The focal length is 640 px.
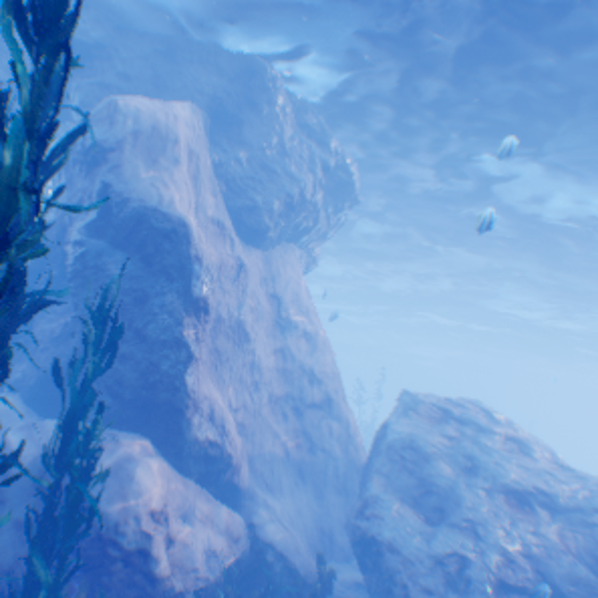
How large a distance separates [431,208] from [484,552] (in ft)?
51.6

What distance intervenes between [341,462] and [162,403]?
6070mm

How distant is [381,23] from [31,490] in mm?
11496

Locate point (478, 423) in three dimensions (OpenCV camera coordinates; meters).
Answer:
(3.93, 2.83, 15.11)

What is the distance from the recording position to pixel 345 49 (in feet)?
50.1

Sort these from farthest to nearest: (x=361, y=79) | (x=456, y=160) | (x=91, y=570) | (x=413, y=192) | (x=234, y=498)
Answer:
(x=413, y=192), (x=456, y=160), (x=361, y=79), (x=234, y=498), (x=91, y=570)

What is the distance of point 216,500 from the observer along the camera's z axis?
37.2 ft

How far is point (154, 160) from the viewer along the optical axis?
12449mm

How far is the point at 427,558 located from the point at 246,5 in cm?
1175

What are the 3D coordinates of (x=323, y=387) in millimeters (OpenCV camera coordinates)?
(514, 2236, 16370)

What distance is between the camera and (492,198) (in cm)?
2292

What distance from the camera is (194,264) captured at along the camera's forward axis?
11.1 m

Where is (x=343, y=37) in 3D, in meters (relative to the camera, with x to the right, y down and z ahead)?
(0.91, -5.90, 14.80)

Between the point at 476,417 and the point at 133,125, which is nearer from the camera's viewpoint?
the point at 133,125

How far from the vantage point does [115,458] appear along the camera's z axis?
32.3ft

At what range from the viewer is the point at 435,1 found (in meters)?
13.0

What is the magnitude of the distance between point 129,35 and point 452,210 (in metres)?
13.8

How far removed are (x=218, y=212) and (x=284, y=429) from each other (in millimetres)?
5274

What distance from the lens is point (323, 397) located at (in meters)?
16.3

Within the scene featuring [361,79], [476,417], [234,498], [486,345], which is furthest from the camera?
[486,345]

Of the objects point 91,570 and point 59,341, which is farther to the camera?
point 59,341

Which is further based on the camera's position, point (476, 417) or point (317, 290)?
point (317, 290)

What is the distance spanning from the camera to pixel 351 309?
174 feet
